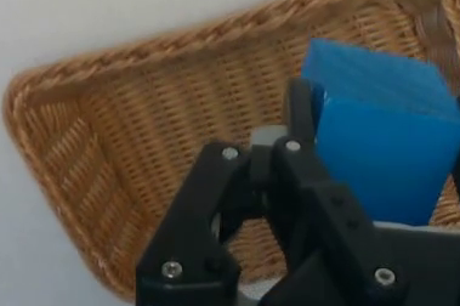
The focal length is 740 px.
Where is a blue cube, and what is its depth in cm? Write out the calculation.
Position in the image: (385, 130)
Edge pixels: (317, 123), (457, 153)
Span in the image = √((457 − 317)² + (153 − 123)²) = 143 px
True span ≈ 4.0 cm
Depth = focal length × true span ÷ span in the image = 740 × 4.0 ÷ 143 = 20.7 cm
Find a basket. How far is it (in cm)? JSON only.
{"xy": [134, 140], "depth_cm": 52.7}
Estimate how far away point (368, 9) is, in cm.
46.5
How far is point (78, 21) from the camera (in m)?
0.49
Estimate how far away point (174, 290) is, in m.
0.15
